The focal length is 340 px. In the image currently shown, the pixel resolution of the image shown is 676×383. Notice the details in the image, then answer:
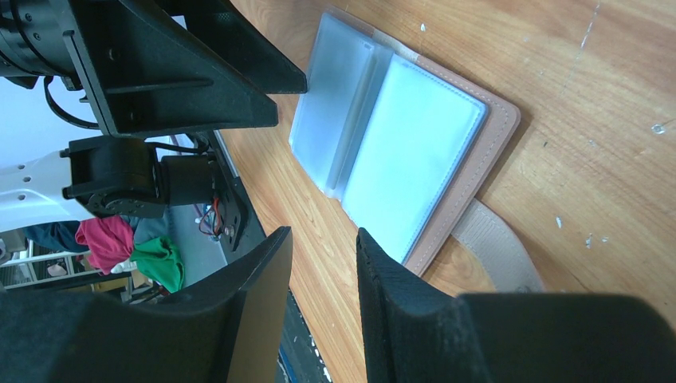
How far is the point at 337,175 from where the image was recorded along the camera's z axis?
21.5cm

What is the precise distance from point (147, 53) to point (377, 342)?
169 millimetres

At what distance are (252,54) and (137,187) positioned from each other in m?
0.22

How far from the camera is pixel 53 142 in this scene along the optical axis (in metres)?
0.61

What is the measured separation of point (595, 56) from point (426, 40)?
0.07 m

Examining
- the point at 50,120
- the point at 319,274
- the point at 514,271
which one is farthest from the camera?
the point at 50,120

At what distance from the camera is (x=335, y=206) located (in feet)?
0.79

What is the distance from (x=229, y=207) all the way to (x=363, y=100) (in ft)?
0.87

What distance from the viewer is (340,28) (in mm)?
202

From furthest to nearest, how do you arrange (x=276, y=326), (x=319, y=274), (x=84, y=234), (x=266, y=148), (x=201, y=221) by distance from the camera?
(x=84, y=234) → (x=201, y=221) → (x=266, y=148) → (x=319, y=274) → (x=276, y=326)

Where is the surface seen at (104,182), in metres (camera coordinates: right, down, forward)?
(-0.229, -0.007, 0.338)

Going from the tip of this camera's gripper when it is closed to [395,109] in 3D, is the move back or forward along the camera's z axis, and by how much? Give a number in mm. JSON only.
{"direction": "forward", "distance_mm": 22}

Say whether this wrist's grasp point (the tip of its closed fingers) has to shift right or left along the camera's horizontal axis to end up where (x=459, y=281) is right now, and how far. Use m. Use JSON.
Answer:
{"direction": "right", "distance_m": 0.064}

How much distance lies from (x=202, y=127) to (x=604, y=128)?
0.562 feet

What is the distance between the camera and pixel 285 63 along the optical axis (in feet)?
0.72

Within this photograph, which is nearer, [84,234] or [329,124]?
[329,124]

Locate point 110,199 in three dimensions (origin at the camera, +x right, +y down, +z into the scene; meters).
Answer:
(-0.228, 0.009, 0.345)

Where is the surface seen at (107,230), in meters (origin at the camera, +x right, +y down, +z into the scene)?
(-0.485, 0.088, 0.724)

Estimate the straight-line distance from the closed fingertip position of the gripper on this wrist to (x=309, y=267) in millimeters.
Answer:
137

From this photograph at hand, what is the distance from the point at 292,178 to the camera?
0.29 metres

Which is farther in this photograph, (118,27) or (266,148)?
(266,148)

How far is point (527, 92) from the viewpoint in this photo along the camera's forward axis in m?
0.13

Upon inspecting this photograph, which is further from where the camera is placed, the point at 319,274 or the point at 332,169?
the point at 319,274

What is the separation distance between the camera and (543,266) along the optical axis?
0.13 metres

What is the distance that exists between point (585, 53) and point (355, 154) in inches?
4.60

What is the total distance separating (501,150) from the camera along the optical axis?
0.14m

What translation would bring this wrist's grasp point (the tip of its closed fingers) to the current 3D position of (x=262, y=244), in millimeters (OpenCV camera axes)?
(-19, 0, -29)
